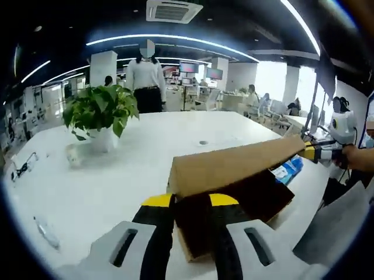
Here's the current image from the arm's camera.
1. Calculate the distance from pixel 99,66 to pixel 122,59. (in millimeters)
1840 millimeters.
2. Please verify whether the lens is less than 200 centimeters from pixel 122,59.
No.
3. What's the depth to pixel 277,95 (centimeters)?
393.5 centimeters.
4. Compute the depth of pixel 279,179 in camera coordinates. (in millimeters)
346 millimeters.
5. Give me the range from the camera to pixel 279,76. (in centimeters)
364.7 centimeters.
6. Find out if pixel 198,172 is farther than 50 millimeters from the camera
Yes.
